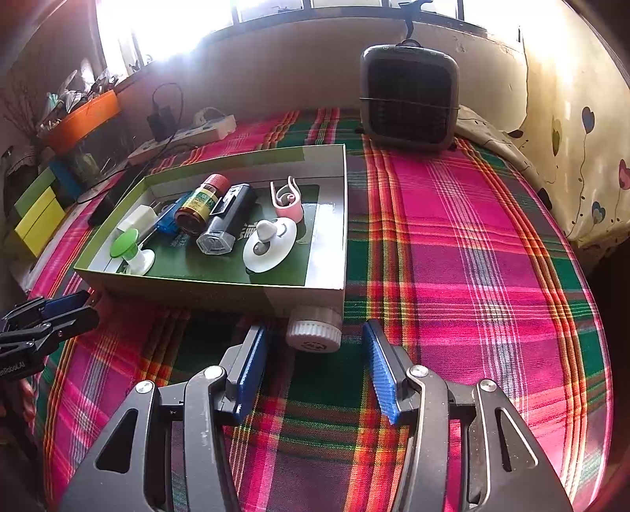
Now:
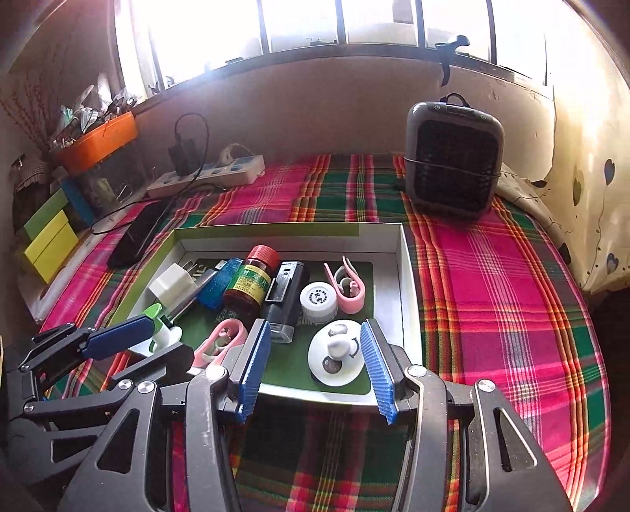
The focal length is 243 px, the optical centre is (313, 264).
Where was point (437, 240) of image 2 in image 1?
[391, 167]
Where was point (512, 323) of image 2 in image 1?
[474, 241]
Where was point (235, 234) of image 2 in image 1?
[195, 172]
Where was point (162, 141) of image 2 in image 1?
[142, 113]
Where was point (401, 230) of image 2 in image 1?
[343, 149]
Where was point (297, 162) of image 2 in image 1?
[267, 119]
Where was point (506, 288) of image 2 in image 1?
[467, 209]
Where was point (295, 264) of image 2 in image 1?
[242, 185]
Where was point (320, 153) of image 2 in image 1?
[289, 110]
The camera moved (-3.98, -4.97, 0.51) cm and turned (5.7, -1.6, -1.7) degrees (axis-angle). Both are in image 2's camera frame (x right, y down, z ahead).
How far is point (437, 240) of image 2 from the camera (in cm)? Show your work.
In image 1: (391, 167)
Lens distortion: too large to triangulate
Depth by eye ≈ 23.4 cm
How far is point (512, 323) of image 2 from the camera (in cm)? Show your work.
In image 1: (474, 241)
Lens distortion: too large to triangulate
Depth by eye ≈ 15.2 cm
